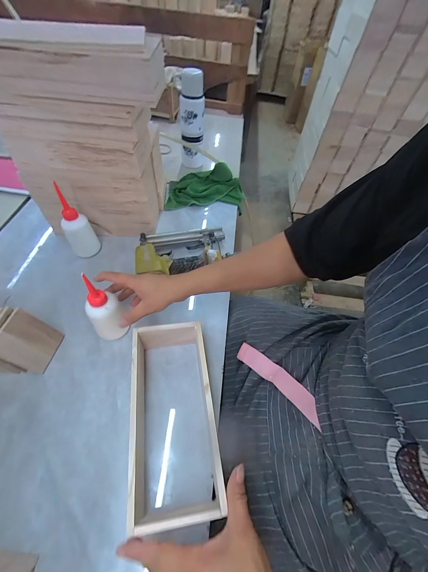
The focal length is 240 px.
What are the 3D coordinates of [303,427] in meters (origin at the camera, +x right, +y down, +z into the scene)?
(0.127, 0.200, 0.345)

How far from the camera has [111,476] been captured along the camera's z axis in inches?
13.65

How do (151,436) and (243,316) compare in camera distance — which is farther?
(243,316)

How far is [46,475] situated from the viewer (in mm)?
345

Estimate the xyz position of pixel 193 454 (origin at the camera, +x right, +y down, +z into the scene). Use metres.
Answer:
(-0.032, 0.260, 0.375)

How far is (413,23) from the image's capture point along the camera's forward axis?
2.948 feet

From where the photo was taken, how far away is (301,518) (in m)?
0.305

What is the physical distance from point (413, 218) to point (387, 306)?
0.269 feet

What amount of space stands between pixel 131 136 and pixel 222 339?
0.414 metres

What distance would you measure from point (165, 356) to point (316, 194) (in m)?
1.505

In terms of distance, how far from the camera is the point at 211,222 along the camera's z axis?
71.4cm

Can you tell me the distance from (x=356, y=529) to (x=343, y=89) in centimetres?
148.6

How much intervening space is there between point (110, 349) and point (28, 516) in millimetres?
235

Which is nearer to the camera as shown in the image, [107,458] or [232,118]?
[107,458]

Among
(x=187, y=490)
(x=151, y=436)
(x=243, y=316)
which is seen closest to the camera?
(x=187, y=490)

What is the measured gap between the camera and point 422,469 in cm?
20.3

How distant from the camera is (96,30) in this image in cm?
40.6

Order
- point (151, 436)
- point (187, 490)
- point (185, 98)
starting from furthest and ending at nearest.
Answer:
point (185, 98) > point (151, 436) > point (187, 490)

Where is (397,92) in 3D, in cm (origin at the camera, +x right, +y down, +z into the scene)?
(82.3, -86.4, 108.7)

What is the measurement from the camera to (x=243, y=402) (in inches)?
15.86

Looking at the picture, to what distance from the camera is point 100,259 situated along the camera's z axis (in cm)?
60.0

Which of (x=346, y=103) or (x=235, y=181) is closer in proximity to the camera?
(x=235, y=181)

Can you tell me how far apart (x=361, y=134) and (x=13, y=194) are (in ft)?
5.012
